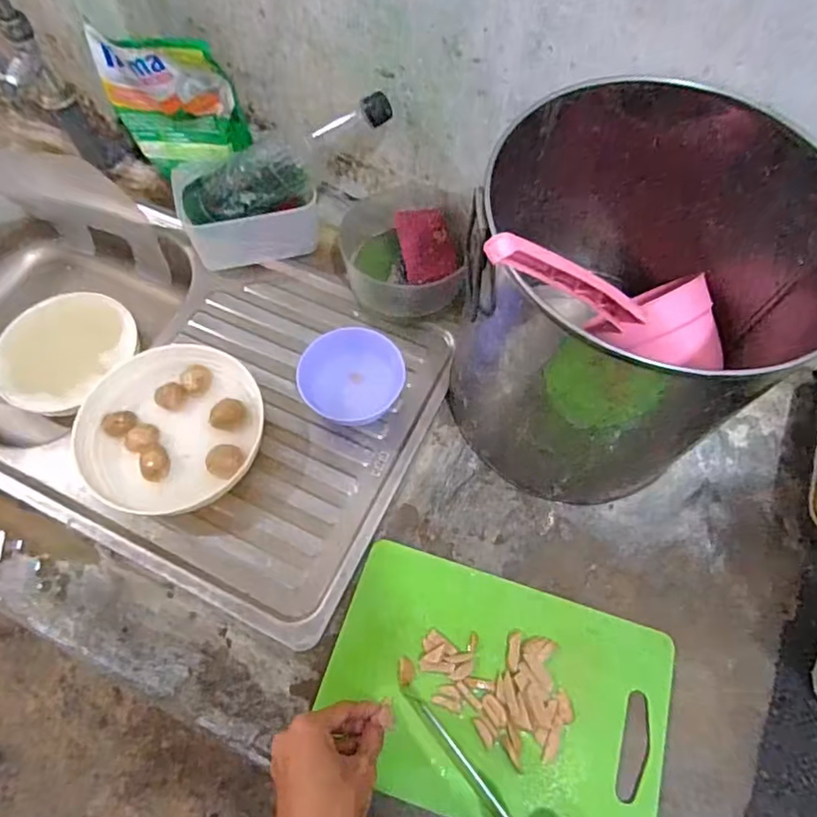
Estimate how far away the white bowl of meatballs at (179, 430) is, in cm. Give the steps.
Edge pixels: (72, 429), (264, 429)
True size: about 20.3 cm
Size in pixels = 264 - 72 = 192 px
Focal length: about 590 px
Depth = focal length * true size / size in pixels = 590 * 20.3 / 192 = 62.4 cm
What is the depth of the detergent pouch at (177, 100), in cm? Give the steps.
Edge pixels: (84, 22), (250, 144)
True size: about 23.8 cm
Size in pixels = sqrt((250 - 84)^2 + (144 - 22)^2) = 206 px
Depth = focal length * true size / size in pixels = 590 * 23.8 / 206 = 68.2 cm
